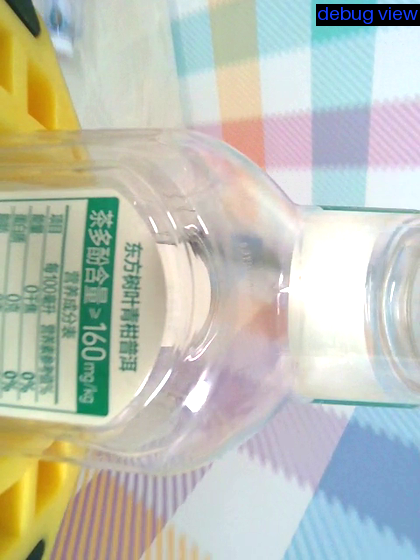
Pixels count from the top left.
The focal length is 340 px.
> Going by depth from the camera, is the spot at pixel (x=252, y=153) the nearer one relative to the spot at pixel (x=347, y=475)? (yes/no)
No.
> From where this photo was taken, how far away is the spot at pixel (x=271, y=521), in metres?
0.269 meters.
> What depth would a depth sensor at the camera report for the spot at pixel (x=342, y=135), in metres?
0.522 meters.
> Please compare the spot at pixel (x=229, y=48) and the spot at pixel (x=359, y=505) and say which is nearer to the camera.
The spot at pixel (x=359, y=505).
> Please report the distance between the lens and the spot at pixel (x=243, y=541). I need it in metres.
0.259 meters.
